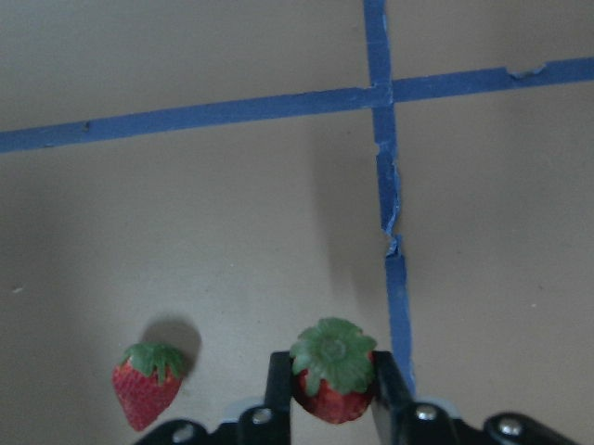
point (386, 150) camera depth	19 cm.
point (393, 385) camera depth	13 cm.
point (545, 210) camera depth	19 cm.
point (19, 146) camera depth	20 cm.
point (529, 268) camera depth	19 cm.
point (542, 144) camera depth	18 cm.
